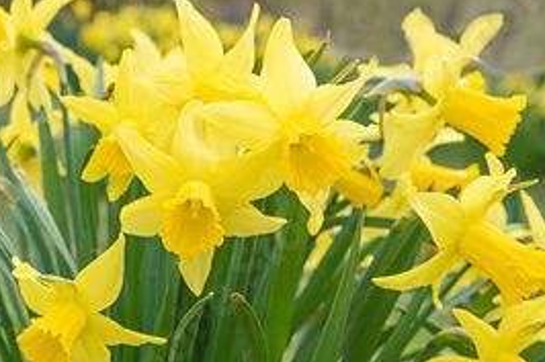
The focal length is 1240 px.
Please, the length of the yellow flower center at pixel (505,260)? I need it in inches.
1.8 in.
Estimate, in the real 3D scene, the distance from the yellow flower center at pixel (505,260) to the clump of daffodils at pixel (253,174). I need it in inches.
5.4 in.
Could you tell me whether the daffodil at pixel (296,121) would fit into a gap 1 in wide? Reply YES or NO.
NO.
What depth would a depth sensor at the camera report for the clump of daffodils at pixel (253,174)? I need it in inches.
23.2 in.
